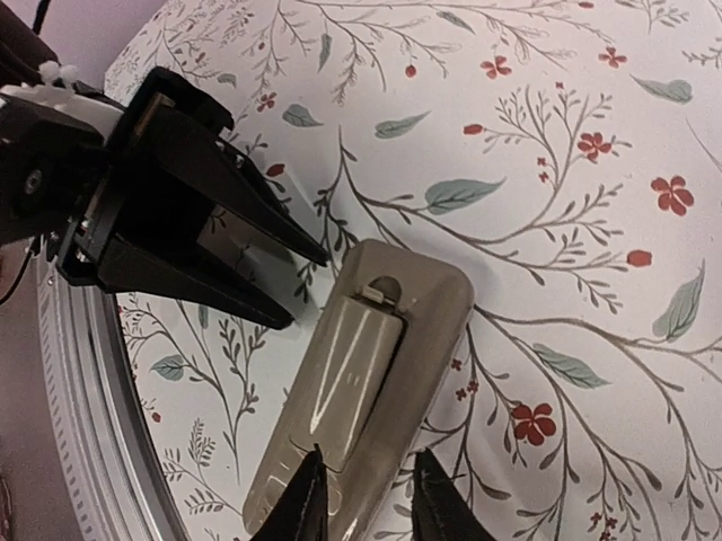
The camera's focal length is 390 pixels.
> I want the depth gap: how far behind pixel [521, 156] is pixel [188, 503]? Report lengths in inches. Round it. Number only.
1
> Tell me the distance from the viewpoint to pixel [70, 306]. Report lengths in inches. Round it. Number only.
11
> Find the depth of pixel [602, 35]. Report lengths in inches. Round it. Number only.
5
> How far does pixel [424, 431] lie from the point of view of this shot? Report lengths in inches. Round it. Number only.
5
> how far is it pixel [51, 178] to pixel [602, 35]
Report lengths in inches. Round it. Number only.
9
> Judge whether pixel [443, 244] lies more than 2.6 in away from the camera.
yep
